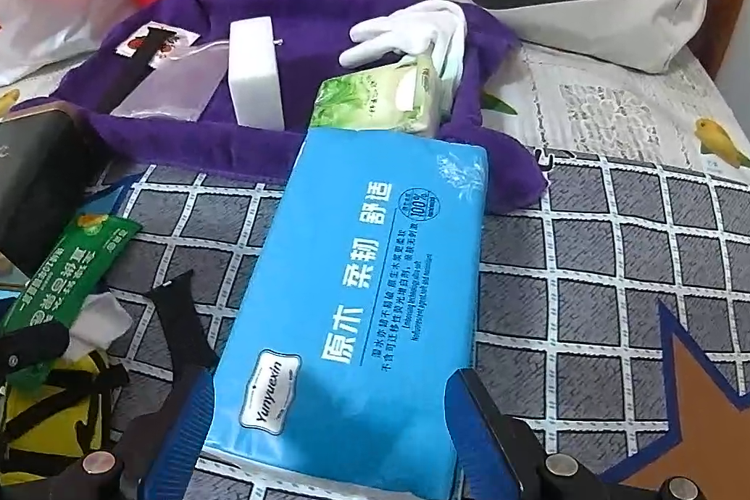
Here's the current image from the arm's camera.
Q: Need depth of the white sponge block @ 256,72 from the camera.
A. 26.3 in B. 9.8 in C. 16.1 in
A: B
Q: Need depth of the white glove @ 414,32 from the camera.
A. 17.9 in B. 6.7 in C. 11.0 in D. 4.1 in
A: C
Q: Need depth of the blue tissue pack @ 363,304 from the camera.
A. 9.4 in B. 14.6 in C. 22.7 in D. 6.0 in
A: D
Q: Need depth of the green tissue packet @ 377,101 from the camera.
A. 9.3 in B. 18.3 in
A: A
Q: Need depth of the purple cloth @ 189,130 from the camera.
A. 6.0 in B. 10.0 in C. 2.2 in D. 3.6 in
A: B
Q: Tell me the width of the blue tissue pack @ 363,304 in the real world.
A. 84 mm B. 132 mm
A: A
